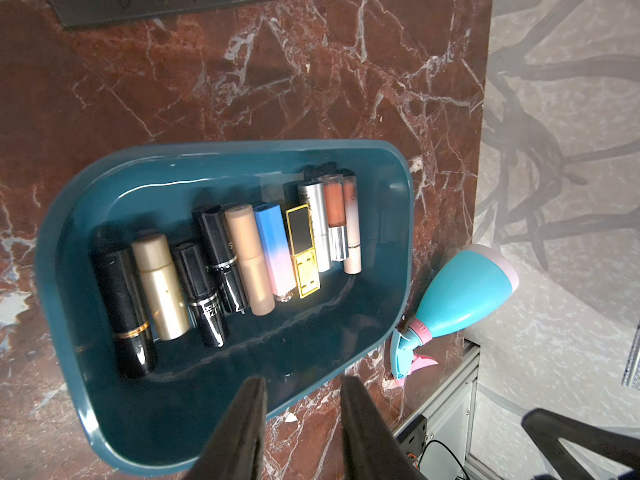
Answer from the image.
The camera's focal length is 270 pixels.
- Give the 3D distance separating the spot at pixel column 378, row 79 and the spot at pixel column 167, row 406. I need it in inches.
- approximately 12.8 in
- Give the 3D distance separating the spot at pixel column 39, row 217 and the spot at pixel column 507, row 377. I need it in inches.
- approximately 29.3 in
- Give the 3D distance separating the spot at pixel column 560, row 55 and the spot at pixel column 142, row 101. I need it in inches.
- approximately 22.0 in
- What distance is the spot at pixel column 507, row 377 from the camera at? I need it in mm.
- approximately 578 mm
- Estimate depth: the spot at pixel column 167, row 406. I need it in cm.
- approximately 17.1 cm
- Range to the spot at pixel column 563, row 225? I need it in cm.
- approximately 45.8 cm
